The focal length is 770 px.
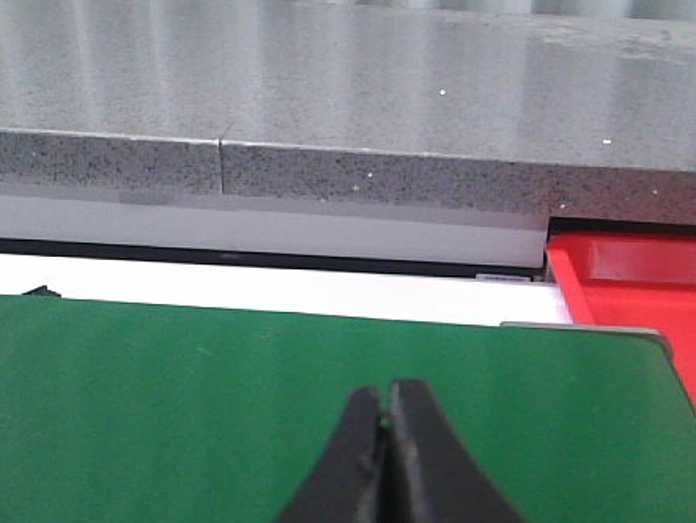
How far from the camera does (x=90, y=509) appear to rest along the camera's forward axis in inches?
10.22

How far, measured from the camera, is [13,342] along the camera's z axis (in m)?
0.343

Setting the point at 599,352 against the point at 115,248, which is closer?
the point at 599,352

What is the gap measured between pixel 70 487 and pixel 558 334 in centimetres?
21.3

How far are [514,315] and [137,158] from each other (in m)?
0.267

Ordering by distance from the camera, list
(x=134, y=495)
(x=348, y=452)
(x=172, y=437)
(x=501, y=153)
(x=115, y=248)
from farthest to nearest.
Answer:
(x=115, y=248)
(x=501, y=153)
(x=172, y=437)
(x=134, y=495)
(x=348, y=452)

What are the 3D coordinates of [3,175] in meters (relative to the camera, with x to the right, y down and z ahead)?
(-0.228, -0.057, 0.528)

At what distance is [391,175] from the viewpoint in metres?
0.505

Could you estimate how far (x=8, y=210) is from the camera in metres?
0.555

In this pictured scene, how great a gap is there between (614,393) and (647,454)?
36 millimetres

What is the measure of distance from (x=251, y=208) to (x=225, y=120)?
6.5 cm

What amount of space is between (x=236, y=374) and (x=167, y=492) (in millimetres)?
68

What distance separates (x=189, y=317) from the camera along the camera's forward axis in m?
0.362

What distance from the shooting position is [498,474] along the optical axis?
275 mm

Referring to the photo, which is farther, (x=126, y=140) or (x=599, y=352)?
(x=126, y=140)

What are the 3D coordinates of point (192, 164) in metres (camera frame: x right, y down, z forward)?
(-0.102, -0.064, 0.512)

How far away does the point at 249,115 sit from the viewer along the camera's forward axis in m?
0.557

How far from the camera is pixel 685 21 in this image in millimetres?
1015

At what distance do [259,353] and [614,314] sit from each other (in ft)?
0.897

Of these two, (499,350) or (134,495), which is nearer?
(134,495)

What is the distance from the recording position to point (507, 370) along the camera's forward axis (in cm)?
33.0

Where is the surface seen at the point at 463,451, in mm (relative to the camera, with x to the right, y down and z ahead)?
(14, 22, 92)

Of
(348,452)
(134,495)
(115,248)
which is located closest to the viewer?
(348,452)
